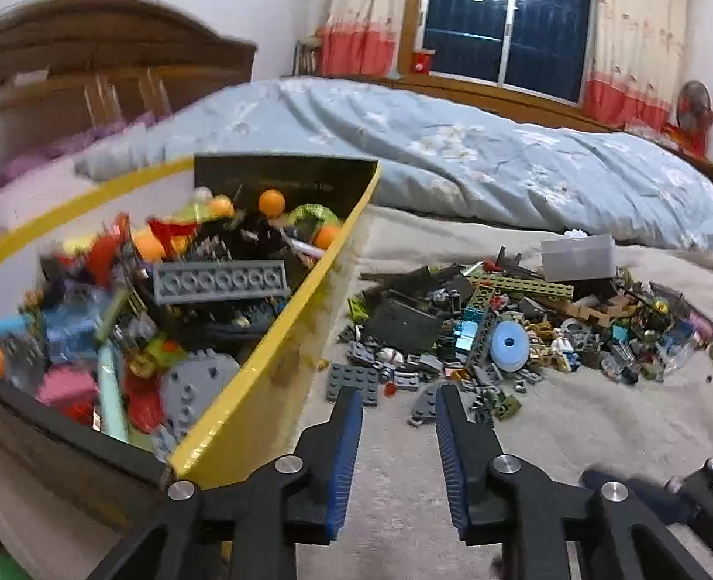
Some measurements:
Q1. i need the depth for pixel 482,51
Use feet. Round it. Don't use digits.
A1. seven feet

Q2. When you look at this photo, can you tell me which of the two, pixel 426,50 or pixel 558,216, is positioned farther away from the camera that took it?
A2. pixel 426,50

Q3. which one closer to camera, pixel 609,51 or pixel 255,456?
A3. pixel 255,456

